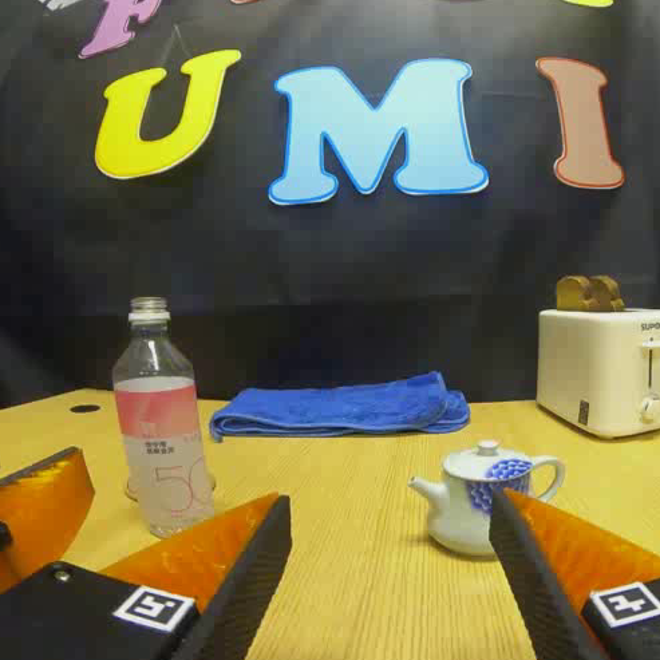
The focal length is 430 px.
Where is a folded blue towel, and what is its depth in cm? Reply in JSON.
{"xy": [338, 408], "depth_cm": 57.5}
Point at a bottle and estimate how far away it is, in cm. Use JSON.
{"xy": [161, 418], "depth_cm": 24.3}
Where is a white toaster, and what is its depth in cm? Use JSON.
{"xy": [609, 367], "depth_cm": 44.0}
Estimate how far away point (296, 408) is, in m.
0.57
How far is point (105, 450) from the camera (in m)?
0.43
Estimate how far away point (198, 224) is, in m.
0.66
